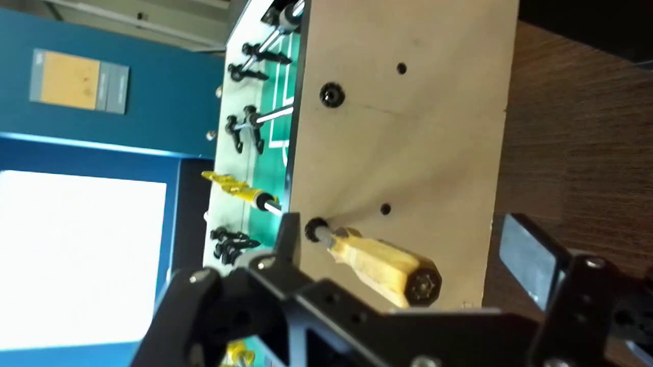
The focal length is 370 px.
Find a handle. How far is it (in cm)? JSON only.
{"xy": [382, 265], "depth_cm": 25.4}
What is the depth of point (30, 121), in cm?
156.7
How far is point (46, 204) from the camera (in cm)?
240.7
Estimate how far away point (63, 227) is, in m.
2.453
